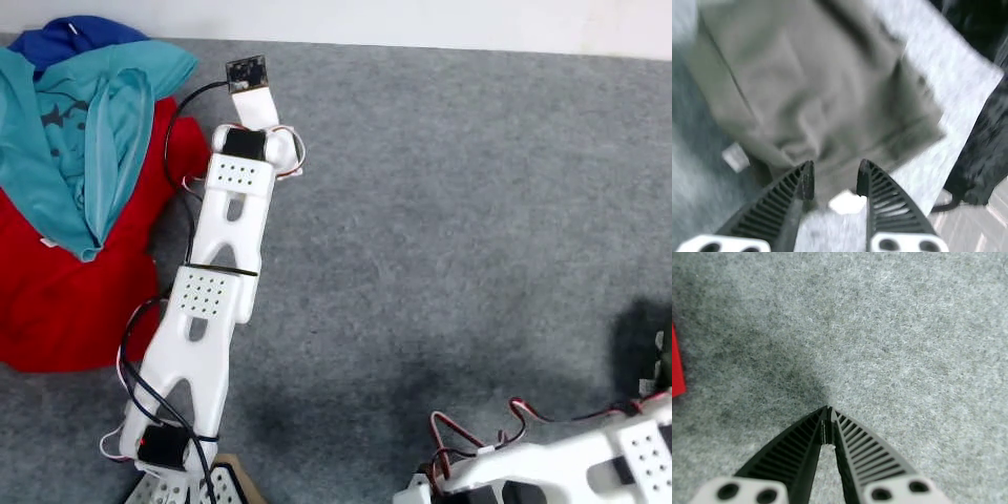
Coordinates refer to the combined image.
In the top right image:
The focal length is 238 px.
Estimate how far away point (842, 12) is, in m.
0.205
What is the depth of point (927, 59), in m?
0.290
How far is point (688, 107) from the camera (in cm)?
17.7
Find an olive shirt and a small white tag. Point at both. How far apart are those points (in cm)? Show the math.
Olive shirt: at (814, 79), depth ≈ 19.8 cm
Small white tag: at (735, 156), depth ≈ 18.0 cm
Difference in the image plane ≈ 8.5 cm
Depth difference = 19.8 − 18.0 = 1.8 cm
Straight-line distance = √(difference in the image plane² + depth difference²) = √(8.5² + 1.8²) = 8.7 cm
